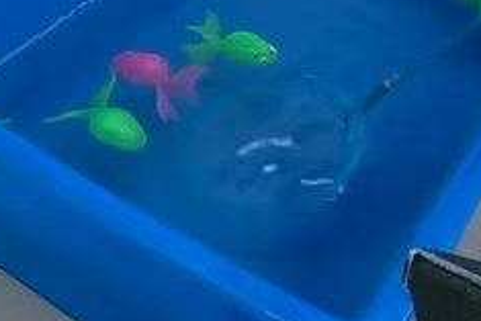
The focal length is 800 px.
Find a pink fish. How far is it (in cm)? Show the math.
Location: (140, 66)
Endpoints: (121, 76), (196, 96)
Apparent span = √((196 - 121)² + (96 - 76)²) = 78 px
True span ≈ 2.9 cm
Distance from the camera = focal length · true span / apparent span = 800 · 2.9 / 78 = 29.7 cm
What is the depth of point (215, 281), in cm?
17.4
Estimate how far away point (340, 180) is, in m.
0.27
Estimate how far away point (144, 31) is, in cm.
31.7
